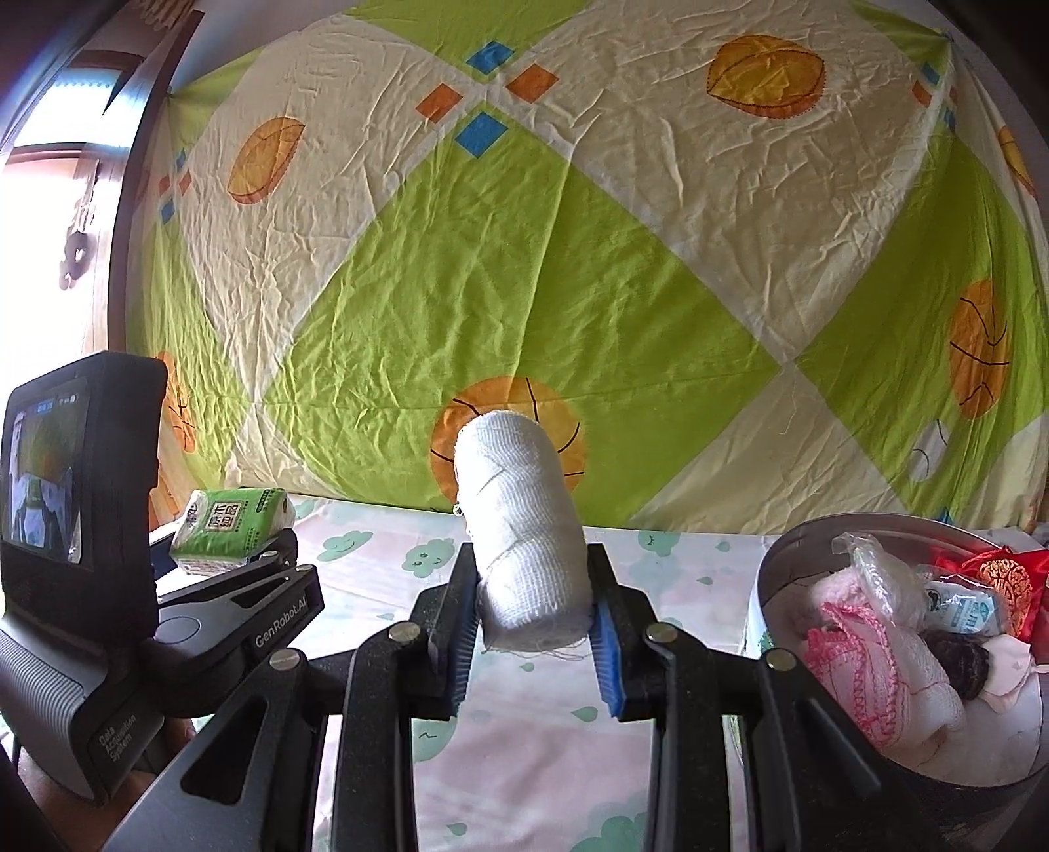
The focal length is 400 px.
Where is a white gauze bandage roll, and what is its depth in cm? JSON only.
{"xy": [515, 501], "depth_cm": 11.0}
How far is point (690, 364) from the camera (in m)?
0.307
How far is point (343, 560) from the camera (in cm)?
34.3
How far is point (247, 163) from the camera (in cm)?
32.2
